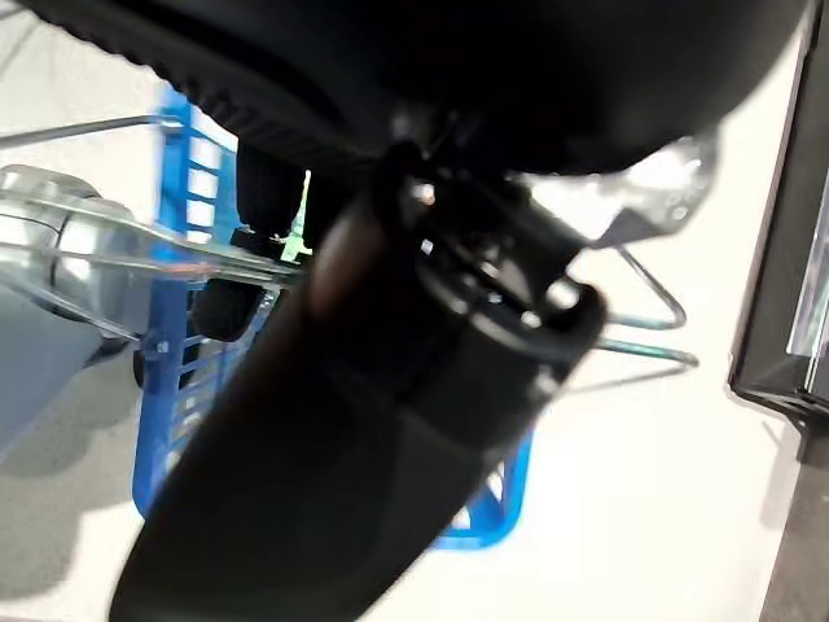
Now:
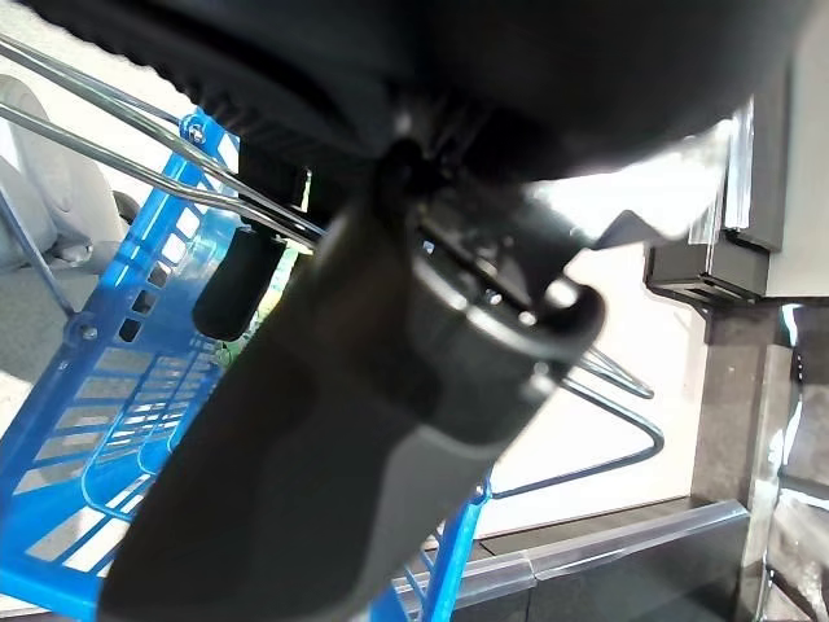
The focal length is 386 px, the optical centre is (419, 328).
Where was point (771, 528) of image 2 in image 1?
out of view
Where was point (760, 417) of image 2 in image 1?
out of view
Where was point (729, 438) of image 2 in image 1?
[812, 580]
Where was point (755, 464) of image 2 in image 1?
out of view
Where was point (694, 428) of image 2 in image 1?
[771, 558]
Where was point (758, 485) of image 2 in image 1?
out of view
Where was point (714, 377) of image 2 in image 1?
[804, 503]
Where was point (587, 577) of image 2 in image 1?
out of view
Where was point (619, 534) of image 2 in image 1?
out of view
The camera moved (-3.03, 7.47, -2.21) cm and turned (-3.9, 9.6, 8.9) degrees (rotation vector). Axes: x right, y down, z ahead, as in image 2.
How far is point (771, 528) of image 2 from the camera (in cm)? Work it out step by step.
Same point in image 1: out of view, so can't triangulate
Depth ~ 103.0 cm
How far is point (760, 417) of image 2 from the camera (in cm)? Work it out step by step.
Same point in image 1: out of view, so can't triangulate
Depth ~ 96.4 cm
